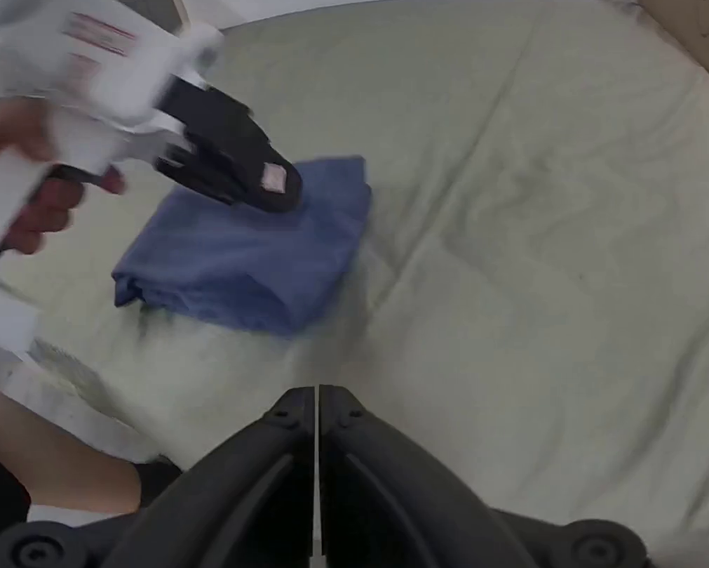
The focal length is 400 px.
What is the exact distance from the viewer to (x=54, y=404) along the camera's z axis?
2.697 feet

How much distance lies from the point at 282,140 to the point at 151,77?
32.9 cm

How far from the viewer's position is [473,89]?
19.67 inches

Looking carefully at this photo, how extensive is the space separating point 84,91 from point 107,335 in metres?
0.25

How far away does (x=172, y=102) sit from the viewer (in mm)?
190

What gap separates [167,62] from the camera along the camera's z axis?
0.18 metres

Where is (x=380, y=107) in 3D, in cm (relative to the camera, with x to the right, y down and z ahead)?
(3.9, -23.8, 50.5)

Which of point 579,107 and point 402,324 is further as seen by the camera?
point 579,107

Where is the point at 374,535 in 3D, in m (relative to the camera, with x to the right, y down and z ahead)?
(0.005, 0.052, 0.073)

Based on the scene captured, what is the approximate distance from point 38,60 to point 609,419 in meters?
0.38

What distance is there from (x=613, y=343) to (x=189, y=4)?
157.6cm

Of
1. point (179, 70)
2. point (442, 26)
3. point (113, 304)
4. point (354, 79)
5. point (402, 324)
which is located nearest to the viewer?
point (179, 70)

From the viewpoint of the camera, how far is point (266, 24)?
3.384 feet

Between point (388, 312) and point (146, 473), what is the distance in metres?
0.48

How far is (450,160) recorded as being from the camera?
0.40m

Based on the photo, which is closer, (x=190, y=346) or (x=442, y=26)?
(x=190, y=346)

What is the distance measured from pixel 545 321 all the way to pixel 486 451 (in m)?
0.10

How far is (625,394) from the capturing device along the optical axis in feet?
0.73

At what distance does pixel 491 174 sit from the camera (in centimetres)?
37.5

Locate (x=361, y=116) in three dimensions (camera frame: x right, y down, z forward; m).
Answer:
(0.012, -0.222, 0.498)

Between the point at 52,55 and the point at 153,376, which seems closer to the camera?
the point at 52,55

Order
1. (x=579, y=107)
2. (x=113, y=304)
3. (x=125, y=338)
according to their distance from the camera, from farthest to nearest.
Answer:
(x=579, y=107), (x=113, y=304), (x=125, y=338)

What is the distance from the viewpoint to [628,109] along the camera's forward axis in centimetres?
41.5
